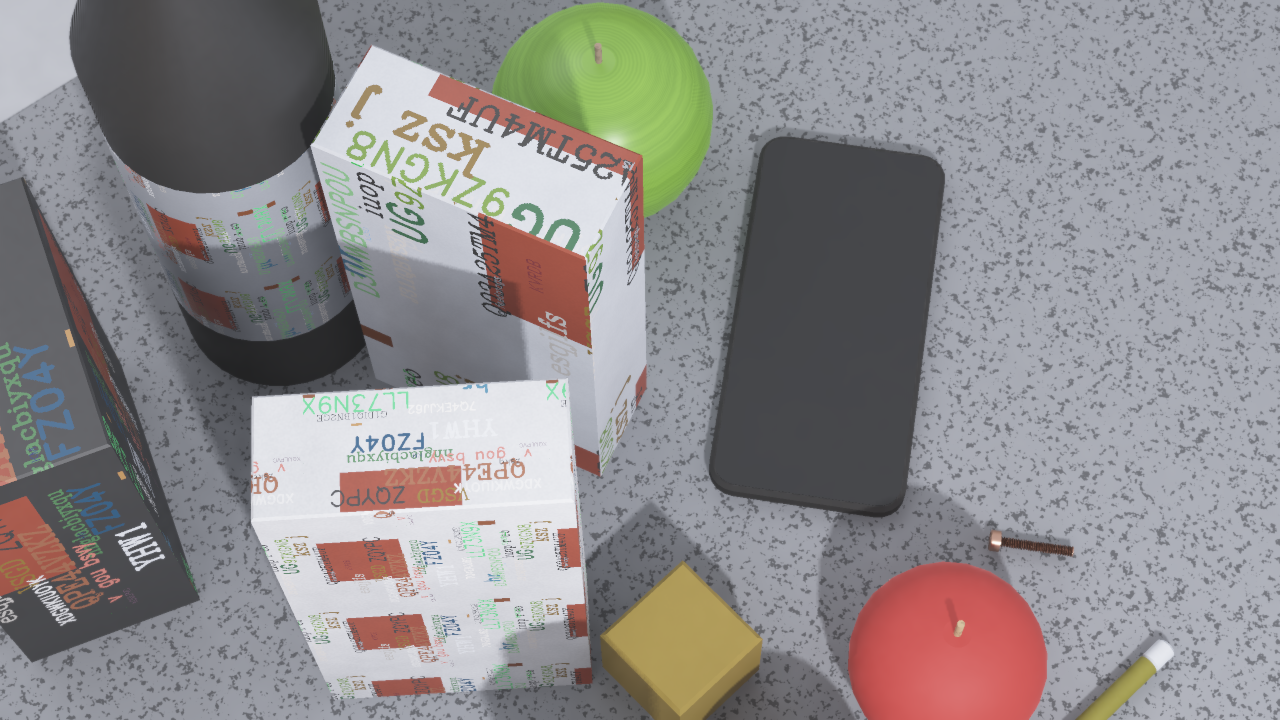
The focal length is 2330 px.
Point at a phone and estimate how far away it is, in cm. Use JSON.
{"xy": [829, 328], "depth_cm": 86.0}
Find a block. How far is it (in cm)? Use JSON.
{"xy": [681, 649], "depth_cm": 77.8}
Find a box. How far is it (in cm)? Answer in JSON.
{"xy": [488, 243], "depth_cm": 70.6}
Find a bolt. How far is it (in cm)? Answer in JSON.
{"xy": [1026, 545], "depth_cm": 82.7}
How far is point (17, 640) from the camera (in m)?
0.796
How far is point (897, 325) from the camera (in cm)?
86.0
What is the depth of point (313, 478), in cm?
65.3
